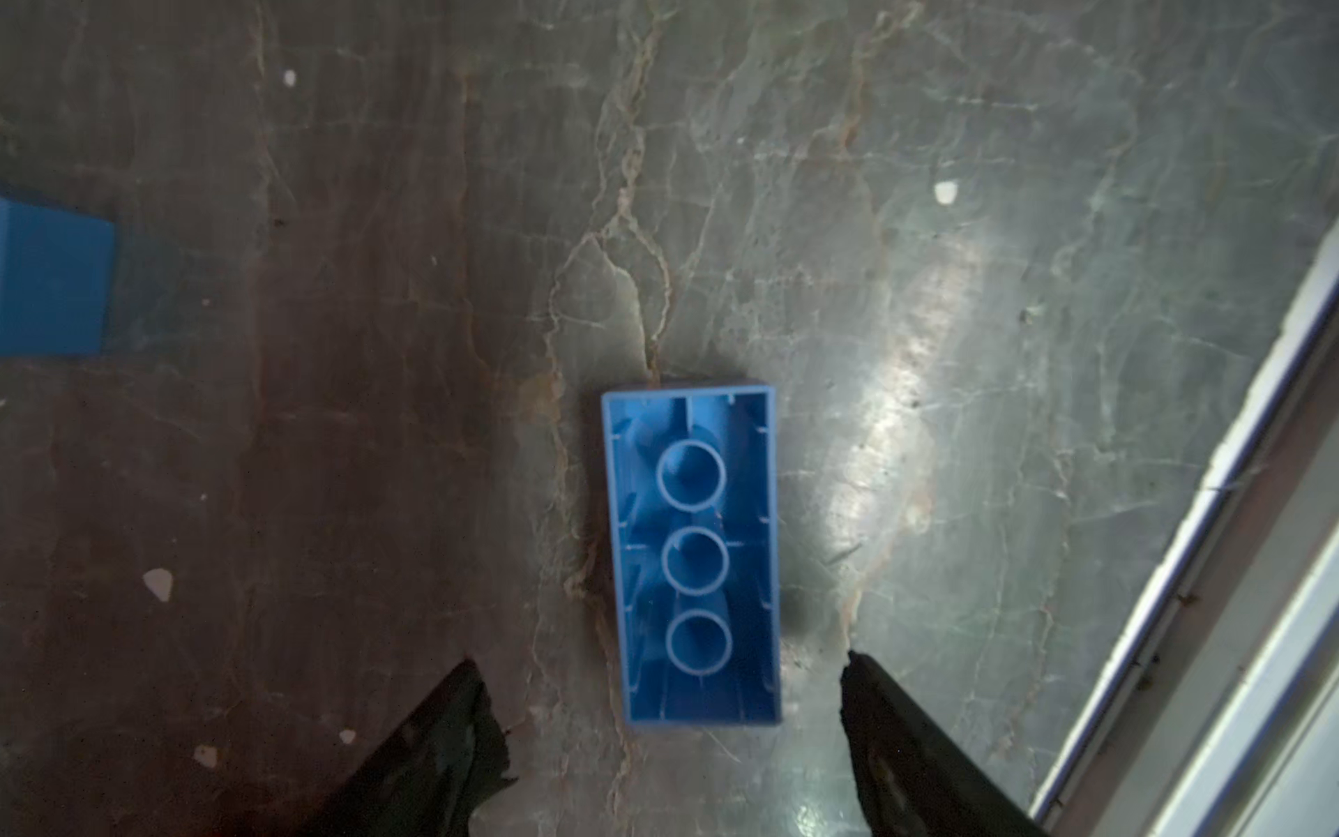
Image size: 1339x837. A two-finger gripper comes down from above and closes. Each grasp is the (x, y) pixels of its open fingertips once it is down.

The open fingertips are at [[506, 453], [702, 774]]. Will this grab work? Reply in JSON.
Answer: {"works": false, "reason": "slips"}

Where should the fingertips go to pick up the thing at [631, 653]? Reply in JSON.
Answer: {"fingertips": [[575, 529], [817, 528]]}

